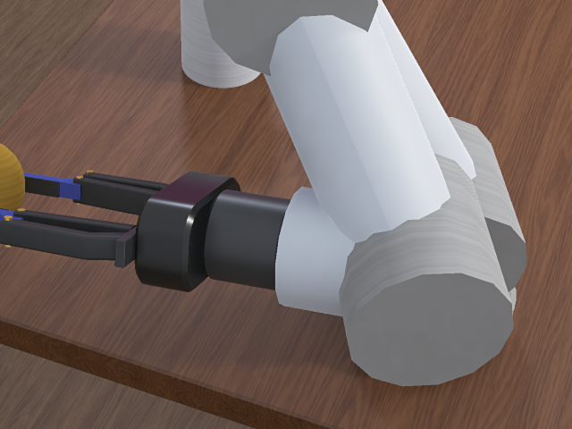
Question: Depth reading at the point at (141,413) (centimetres)? Number only.
Answer: 157.9

Question: Say how far the point at (141,413) is from the point at (345,281). (in centimetres) Number only.
Answer: 96.0

Question: The point at (517,223) is how far from the camera (centimetres)? Number only.
Answer: 78.4

Question: Along the viewing direction, how far away is the point at (345,281) (centimetres)? Number only.
Answer: 66.8

Question: Estimate how far from the lens the point at (380,89) is. (in centimetres) Number only.
Answer: 65.5

Question: please estimate depth for the point at (439,88)
(in centimetres) Number only.
Answer: 108.2

Question: Give me the range from the camera to the point at (291,299). (in centimetres) Number only.
Answer: 69.3

Question: Tell me the distance from the viewpoint to the point at (433,373). (in centimetres) Number only.
Answer: 68.3

